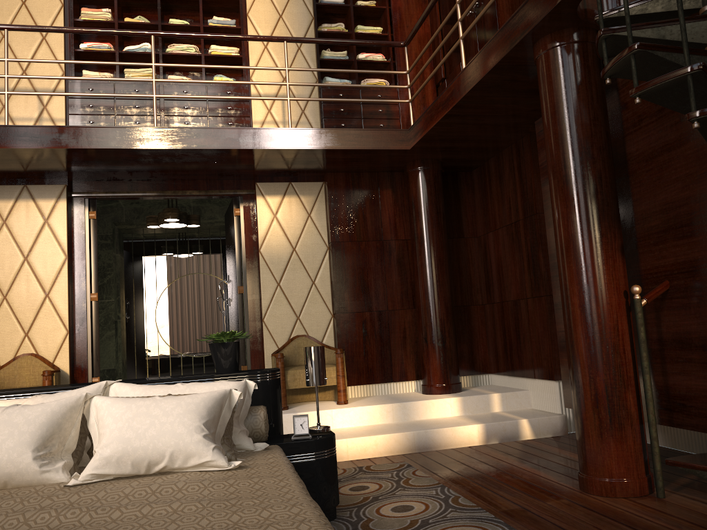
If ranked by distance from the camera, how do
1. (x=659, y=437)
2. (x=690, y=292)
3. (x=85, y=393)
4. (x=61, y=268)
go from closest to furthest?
(x=85, y=393), (x=690, y=292), (x=659, y=437), (x=61, y=268)

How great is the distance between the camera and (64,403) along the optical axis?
2.10m

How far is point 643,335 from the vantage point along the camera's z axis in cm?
275

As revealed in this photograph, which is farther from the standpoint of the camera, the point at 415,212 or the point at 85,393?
the point at 415,212

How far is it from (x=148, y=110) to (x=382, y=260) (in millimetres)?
2359

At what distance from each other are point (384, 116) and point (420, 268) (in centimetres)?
154

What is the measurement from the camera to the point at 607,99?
10.4 ft

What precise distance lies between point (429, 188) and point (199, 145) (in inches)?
73.6

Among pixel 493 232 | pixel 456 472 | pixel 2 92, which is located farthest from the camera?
pixel 493 232

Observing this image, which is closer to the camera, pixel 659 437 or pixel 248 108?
pixel 659 437

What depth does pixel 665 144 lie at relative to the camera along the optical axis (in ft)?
9.17

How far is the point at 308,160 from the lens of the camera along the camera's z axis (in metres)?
4.89

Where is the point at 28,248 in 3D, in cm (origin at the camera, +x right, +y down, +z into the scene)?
(-253, -13, 476)

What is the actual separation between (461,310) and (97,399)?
12.2 feet

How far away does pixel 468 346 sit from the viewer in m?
5.38

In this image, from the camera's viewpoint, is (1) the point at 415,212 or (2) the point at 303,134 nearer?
(2) the point at 303,134

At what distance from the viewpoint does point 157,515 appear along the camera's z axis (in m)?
1.55

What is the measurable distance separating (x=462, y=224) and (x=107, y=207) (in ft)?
12.1

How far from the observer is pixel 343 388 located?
15.3ft

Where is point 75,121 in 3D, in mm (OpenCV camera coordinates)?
(-2279, -1175, 5020)

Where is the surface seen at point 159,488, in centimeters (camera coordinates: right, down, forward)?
(-57, 65, 179)

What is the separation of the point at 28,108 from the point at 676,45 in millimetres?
4594

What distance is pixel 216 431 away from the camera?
2184 mm
